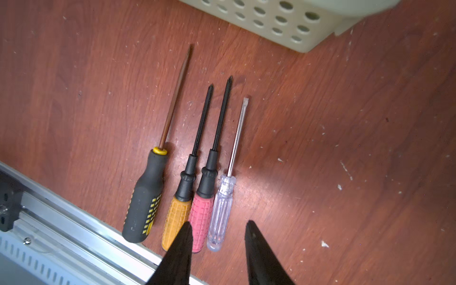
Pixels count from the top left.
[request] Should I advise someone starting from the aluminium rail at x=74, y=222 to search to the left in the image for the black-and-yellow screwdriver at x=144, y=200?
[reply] No.
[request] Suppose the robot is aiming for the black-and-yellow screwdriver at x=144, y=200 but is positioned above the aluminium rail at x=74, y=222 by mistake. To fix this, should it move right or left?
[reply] Right.
